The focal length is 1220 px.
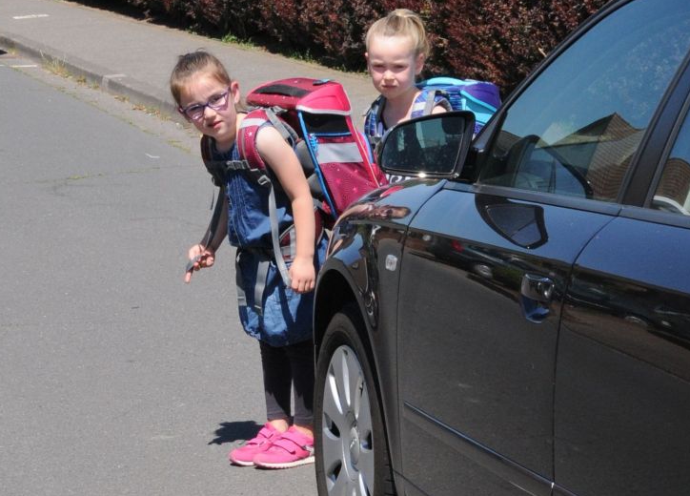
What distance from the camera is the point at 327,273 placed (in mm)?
3967

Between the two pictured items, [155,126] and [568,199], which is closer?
[568,199]

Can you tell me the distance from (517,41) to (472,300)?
7.60m

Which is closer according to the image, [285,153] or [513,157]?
[513,157]

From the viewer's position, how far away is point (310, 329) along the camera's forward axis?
4.49m

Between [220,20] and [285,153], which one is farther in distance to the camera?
[220,20]

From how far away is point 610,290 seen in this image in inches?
91.6

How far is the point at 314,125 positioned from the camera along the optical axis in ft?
13.8

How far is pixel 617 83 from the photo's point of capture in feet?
9.17

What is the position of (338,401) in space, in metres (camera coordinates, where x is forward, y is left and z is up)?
(3.90, 0.02, -0.49)

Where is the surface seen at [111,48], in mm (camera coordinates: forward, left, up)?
(17209, 3291, 2820)

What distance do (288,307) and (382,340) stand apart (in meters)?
1.06

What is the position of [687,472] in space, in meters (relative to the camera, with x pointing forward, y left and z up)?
(2.10, -0.59, -0.39)

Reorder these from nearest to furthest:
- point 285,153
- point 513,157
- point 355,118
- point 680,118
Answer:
point 680,118, point 513,157, point 285,153, point 355,118

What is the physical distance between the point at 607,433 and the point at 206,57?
2.48 m

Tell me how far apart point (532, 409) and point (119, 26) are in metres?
18.0

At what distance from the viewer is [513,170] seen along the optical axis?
3.12 meters

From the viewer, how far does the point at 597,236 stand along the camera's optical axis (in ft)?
8.10

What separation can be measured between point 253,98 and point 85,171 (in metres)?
6.00

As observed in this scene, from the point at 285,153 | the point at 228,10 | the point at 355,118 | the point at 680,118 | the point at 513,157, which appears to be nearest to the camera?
the point at 680,118

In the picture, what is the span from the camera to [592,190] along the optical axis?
2709 mm

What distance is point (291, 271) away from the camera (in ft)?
13.9

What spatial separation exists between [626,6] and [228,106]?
1765mm
